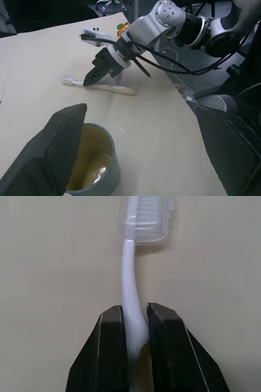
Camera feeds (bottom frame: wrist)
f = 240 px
Of the toothbrush at [129, 278] and the spot at pixel [152, 348], which one is farther from the camera?
Answer: the toothbrush at [129, 278]
How far is the spot at pixel [141, 384] from where the picture was taken?
Answer: 8.0 cm
I'm wondering how far the spot at pixel [141, 384] is from the spot at pixel [164, 362].
Answer: 1.8 cm
How much distance separates the camera from the spot at pixel [164, 362]?
Answer: 6.6 cm
How far away from the viewer does the spot at pixel [222, 383] sit?
Answer: 6.2 cm
Looking at this photo, is the spot at pixel [161, 255] or the spot at pixel [84, 368] farther from where the picture was taken?
Answer: the spot at pixel [161, 255]
